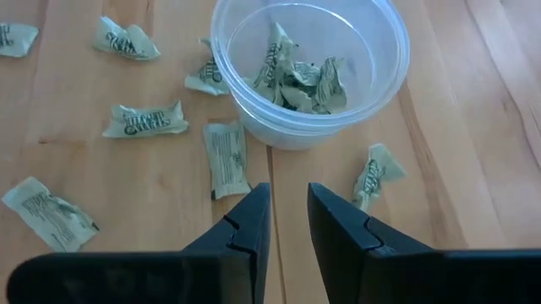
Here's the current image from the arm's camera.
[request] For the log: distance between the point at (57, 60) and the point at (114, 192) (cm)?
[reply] approx. 12.0 centimeters
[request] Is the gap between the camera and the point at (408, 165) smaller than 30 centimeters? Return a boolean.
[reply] true
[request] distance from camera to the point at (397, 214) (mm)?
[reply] approx. 206 millimeters
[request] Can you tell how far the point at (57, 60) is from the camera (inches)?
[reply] approx. 8.5 inches
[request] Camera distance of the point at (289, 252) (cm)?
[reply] approx. 18.9 centimeters
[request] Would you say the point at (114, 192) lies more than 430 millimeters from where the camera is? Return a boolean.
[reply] false
